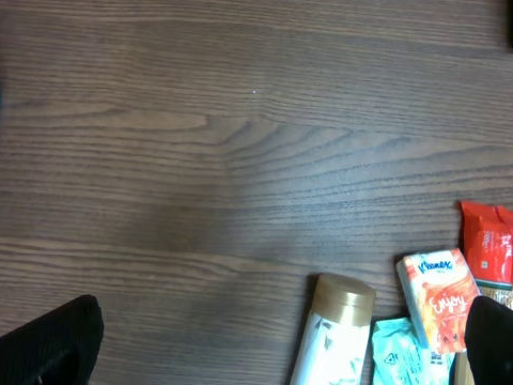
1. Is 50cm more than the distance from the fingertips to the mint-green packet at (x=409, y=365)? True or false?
True
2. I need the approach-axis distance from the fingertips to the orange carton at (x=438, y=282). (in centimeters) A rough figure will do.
15cm
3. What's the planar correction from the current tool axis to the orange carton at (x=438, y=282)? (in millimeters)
Right: 130mm, then down: 116mm
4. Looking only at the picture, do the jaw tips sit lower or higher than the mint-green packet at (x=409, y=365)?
Higher
